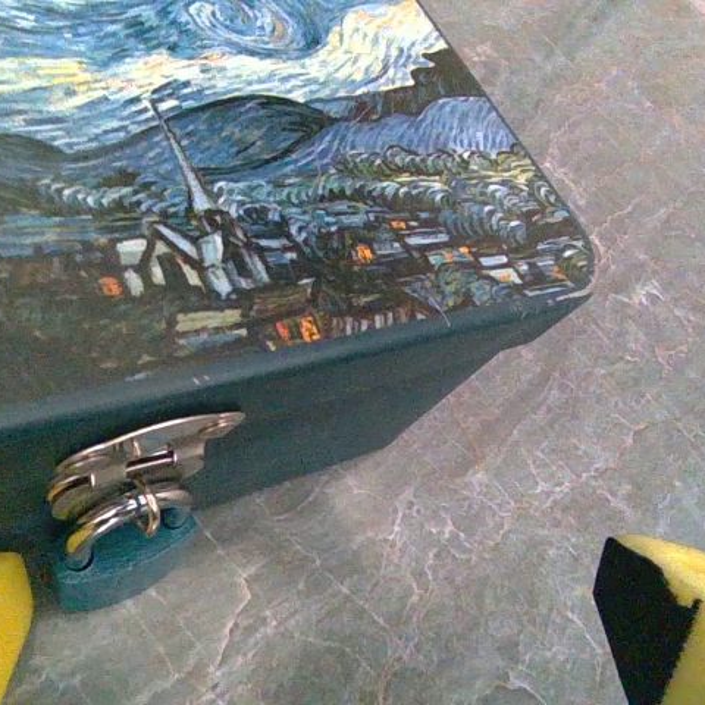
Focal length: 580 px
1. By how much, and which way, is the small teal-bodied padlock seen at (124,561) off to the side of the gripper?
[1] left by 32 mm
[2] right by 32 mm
1
